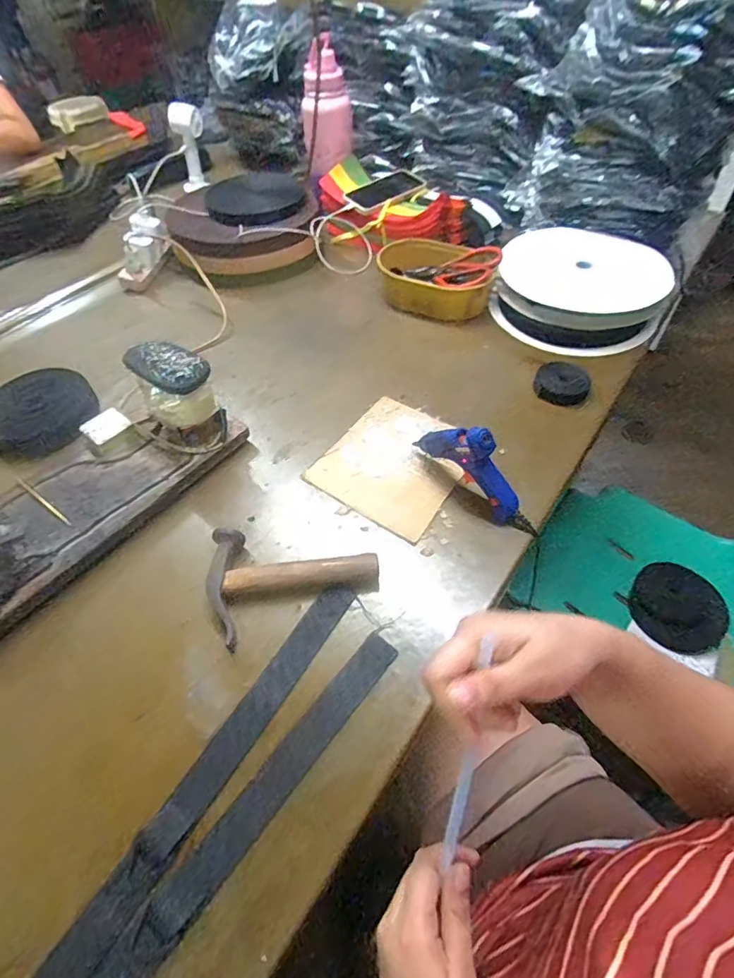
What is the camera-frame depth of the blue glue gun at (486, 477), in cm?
52.7
